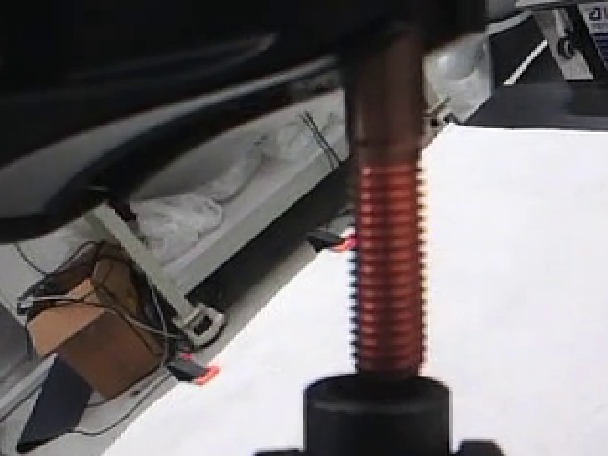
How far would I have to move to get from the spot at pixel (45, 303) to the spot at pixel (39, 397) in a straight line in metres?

Roughly 0.39 metres

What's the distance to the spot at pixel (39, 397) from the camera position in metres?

Roughly 2.75 metres

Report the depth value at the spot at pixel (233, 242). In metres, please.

Roughly 2.57 metres

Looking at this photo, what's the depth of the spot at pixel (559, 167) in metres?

Roughly 0.72 metres

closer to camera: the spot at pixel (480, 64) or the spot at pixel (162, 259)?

The spot at pixel (480, 64)

